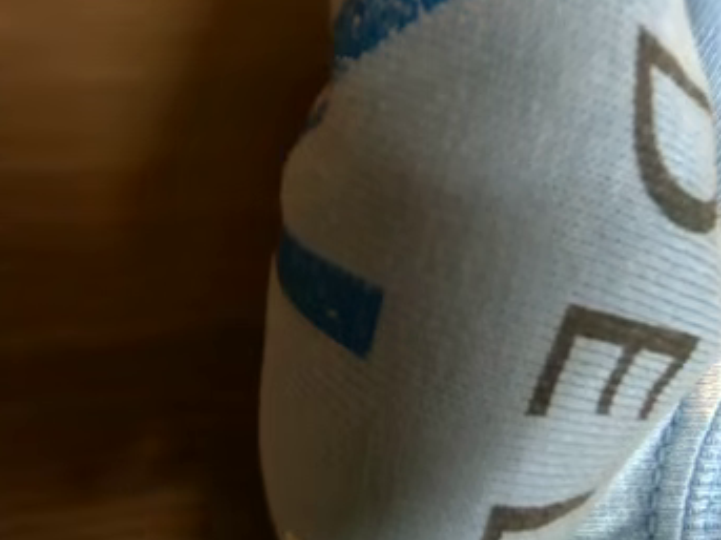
- the spot at pixel (57, 219) or the spot at pixel (343, 232) farther away: the spot at pixel (57, 219)
- est. distance the spot at pixel (587, 225) to the spot at pixel (396, 267): 19 millimeters
- depth order the spot at pixel (474, 17) vs the spot at pixel (53, 221) - farther: the spot at pixel (53, 221)
- depth reading for the spot at pixel (396, 267): 66 millimeters
- sensor-to-spot at pixel (595, 414) distance: 69 millimeters
- range to the spot at pixel (587, 225): 64 millimeters
- true distance the spot at pixel (53, 221) to the spot at pixel (343, 232): 66 millimeters
